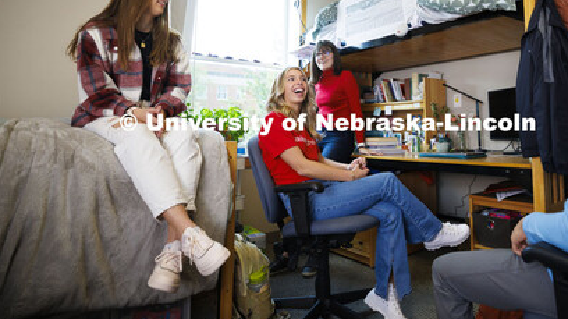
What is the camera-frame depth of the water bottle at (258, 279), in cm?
146.5
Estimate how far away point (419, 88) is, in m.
2.994
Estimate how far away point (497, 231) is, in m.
1.978
